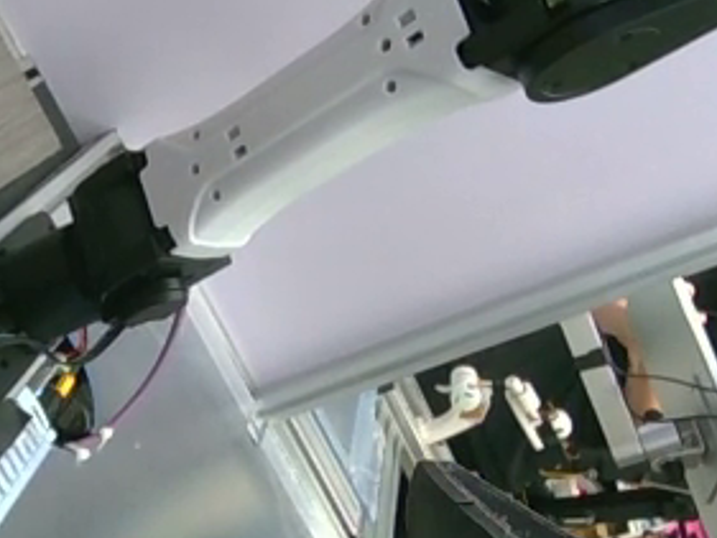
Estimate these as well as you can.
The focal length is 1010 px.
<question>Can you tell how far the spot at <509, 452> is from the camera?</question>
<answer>It's 155.9 cm away.</answer>
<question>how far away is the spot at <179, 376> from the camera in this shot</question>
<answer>Roughly 82.0 cm from the viewpoint.</answer>
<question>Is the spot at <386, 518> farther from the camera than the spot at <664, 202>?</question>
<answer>Yes</answer>
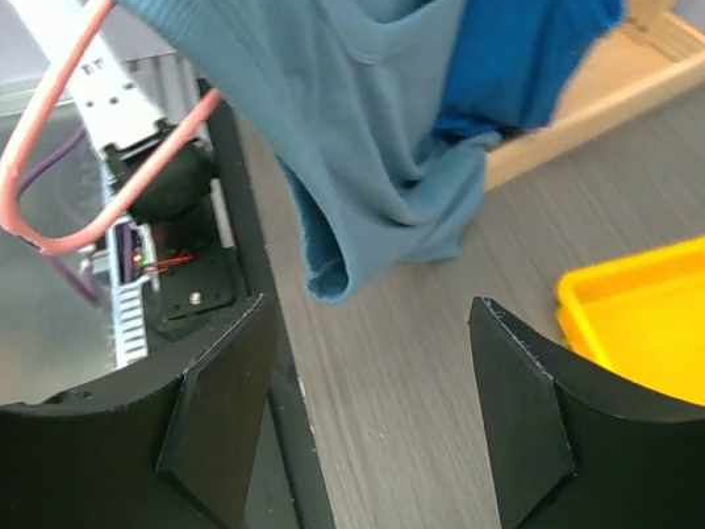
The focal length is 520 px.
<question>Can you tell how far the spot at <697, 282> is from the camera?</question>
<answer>It's 52.6 cm away.</answer>
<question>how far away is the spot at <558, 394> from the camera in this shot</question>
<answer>Roughly 7.7 cm from the viewpoint.</answer>
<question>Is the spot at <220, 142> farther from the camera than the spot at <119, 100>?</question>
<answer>Yes</answer>
